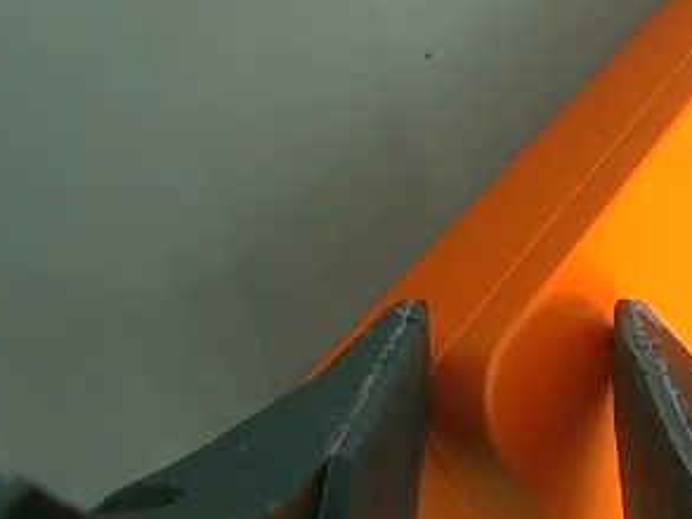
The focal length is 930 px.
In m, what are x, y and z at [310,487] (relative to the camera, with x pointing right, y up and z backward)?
(-0.003, -0.018, -0.078)

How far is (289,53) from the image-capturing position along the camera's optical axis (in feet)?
0.67

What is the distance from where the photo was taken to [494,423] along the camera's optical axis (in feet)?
0.42

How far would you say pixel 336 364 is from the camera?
0.12 meters

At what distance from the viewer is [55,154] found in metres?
0.18

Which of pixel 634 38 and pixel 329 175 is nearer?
pixel 329 175

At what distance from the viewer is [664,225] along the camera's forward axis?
0.16 m

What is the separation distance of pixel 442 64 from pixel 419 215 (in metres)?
0.04

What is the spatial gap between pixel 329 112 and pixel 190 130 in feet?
0.11

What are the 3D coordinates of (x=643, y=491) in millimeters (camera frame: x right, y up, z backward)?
(32, -25, -97)

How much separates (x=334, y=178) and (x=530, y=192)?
0.04 m

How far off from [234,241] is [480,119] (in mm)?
73

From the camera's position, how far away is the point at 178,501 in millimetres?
77

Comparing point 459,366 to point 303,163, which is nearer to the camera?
point 459,366

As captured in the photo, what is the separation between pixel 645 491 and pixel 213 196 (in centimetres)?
11.7

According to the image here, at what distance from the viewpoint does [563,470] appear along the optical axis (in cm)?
13.3

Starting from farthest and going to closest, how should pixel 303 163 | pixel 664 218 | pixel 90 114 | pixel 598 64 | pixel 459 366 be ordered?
pixel 598 64 > pixel 303 163 > pixel 90 114 > pixel 664 218 > pixel 459 366

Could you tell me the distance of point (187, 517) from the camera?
7.2cm

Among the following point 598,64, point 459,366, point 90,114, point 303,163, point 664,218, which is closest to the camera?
point 459,366

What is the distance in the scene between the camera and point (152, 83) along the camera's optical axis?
0.614 feet

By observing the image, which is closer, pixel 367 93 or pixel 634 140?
pixel 634 140

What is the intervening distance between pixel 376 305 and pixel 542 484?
0.252 ft

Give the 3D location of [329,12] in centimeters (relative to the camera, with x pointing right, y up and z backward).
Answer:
(-0.3, 5.6, -21.0)
